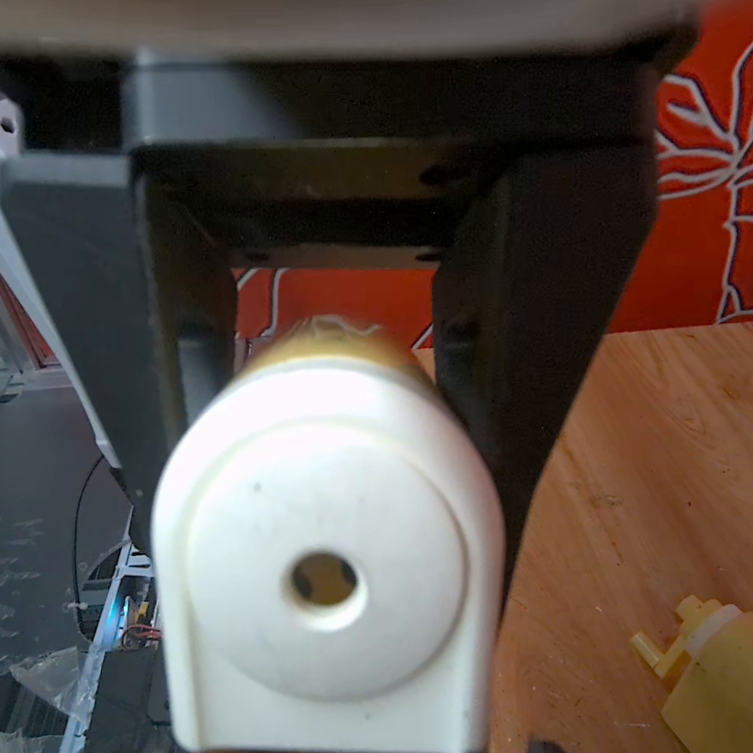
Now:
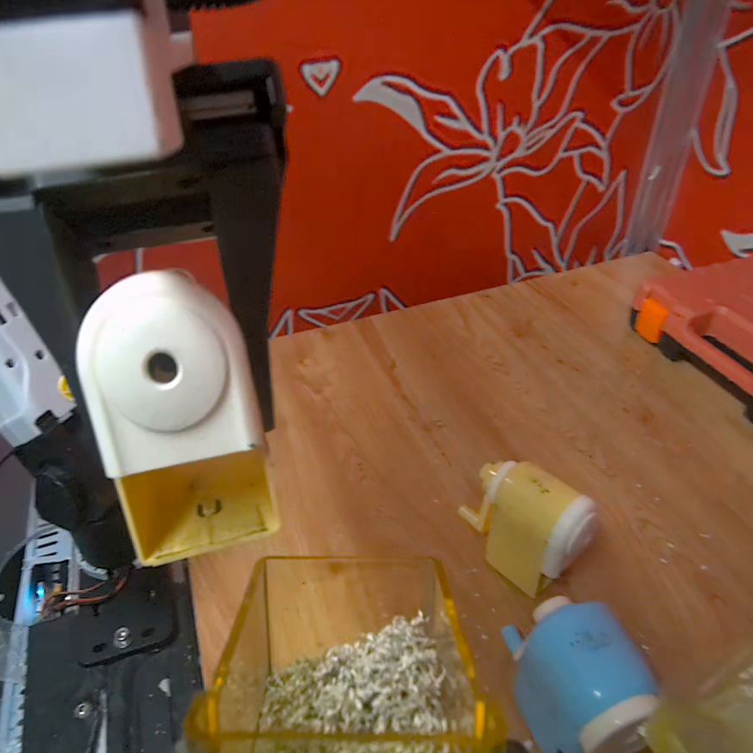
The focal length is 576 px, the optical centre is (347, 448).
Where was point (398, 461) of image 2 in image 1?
[554, 540]
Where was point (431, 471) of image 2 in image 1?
[595, 564]
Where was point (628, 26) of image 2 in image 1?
out of view
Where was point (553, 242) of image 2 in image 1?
out of view
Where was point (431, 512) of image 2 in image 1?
[590, 623]
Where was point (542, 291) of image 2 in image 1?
out of view
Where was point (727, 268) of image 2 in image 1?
out of view
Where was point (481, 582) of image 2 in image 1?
[650, 745]
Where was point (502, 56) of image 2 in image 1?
out of view
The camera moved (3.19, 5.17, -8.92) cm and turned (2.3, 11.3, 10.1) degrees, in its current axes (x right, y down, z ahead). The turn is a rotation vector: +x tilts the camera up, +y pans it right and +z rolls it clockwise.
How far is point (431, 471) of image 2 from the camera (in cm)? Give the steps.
In image 1: (595, 564)
Lens distortion: small, but non-square pixels can throw off triangulation
Estimated depth ~ 54.5 cm
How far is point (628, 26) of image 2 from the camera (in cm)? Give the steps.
In image 1: out of view, so can't triangulate
Estimated depth ~ 70.6 cm
